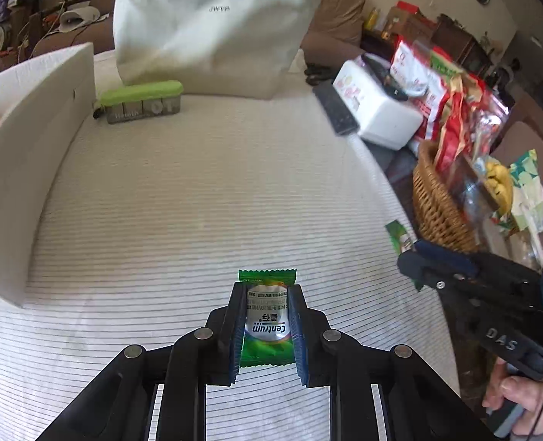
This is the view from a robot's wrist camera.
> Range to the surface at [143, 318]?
That's 14.5 centimeters.
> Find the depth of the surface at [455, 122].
Depth: 26.7 centimeters.
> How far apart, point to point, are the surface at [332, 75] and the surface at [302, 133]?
I get 25.8 centimeters.
